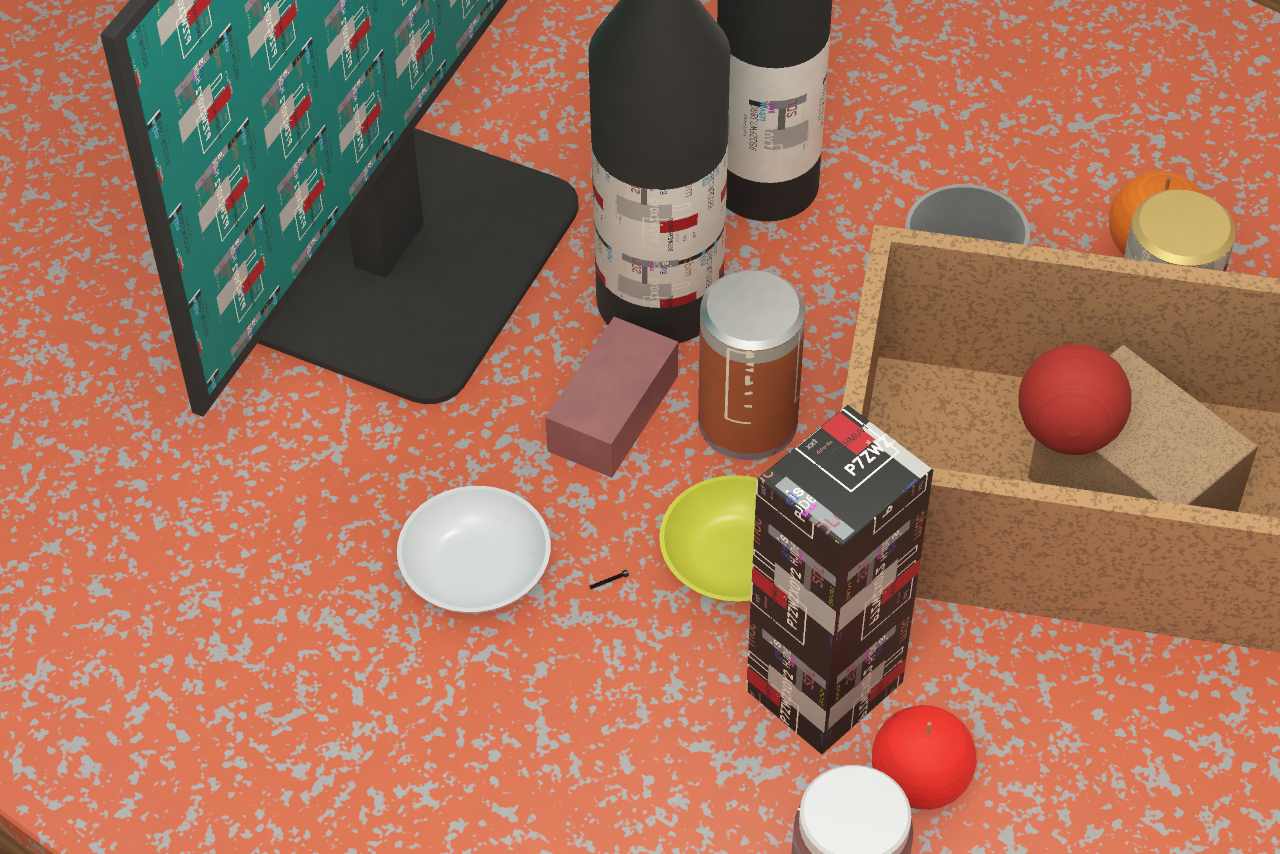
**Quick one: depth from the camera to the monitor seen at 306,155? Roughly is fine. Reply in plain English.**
About 1.5 meters from the camera.

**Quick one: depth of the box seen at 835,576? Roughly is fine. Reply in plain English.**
About 1.4 meters from the camera.

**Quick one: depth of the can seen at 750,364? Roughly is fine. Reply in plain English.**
About 1.6 meters from the camera.

